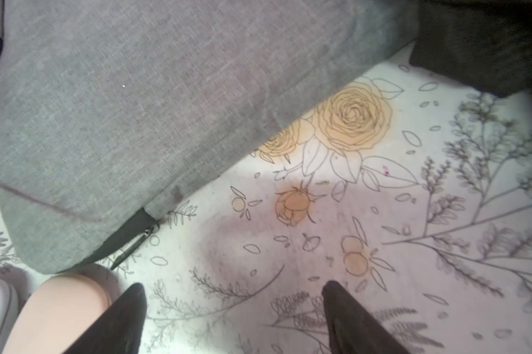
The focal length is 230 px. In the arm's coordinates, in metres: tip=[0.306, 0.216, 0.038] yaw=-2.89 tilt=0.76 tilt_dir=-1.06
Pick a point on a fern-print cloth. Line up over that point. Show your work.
Fern-print cloth: pixel (399, 195)
Going straight down, the gripper lands at: (246, 287)
Gap right in the picture ~ 0.078 m
Gap up in the picture ~ 0.043 m
Picture right, in the arm's axes = (cos(yaw), sin(yaw)) = (cos(-2.89), sin(-2.89)) = (-0.969, -0.249)
Picture up, in the arm's axes = (-sin(yaw), cos(yaw)) = (0.249, -0.969)
Move = gap right * picture right + gap up * picture up = 0.078 * (-0.969, -0.249) + 0.043 * (0.249, -0.969) = (-0.065, -0.061) m
Target = tip + move = (0.306, 0.216) + (-0.065, -0.061) = (0.241, 0.155) m
Length of the move = sqrt((-0.065)**2 + (-0.061)**2) = 0.089 m
Lined up to begin with (within 0.02 m)? 0.089 >= 0.02, so no
